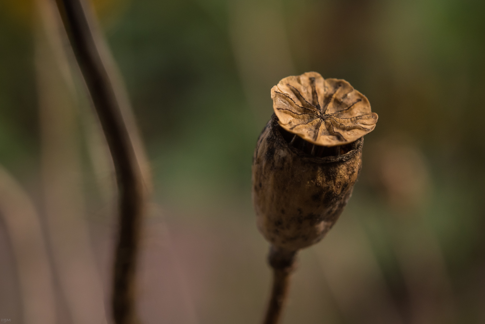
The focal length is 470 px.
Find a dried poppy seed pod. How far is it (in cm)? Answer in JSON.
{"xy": [309, 158], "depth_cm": 5.0}
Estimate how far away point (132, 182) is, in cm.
7.3
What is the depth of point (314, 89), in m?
0.06
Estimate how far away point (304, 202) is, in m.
0.05
